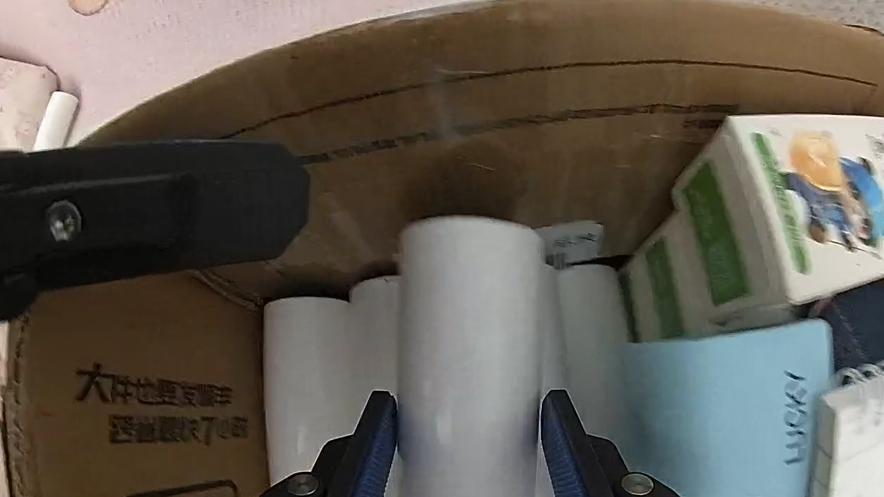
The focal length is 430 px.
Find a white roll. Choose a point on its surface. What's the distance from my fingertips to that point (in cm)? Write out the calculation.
Where the fingertips would meet: pixel (467, 407), depth ≈ 12.9 cm
White roll: pixel (469, 377), depth ≈ 10.4 cm
Ahead = object depth − fingertip depth = 10.4 − 12.9 = -2.5 cm
Right of the fingertips ≈ 0.0 cm
Down from the fingertips ≈ -1.5 cm
Straight-line distance = √(ahead² + right² + down²) = √((-2.5)² + 0.0² + (-1.5)²) = 2.9 cm
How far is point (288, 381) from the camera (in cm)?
17.6
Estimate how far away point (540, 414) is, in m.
0.11
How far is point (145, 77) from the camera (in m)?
0.26
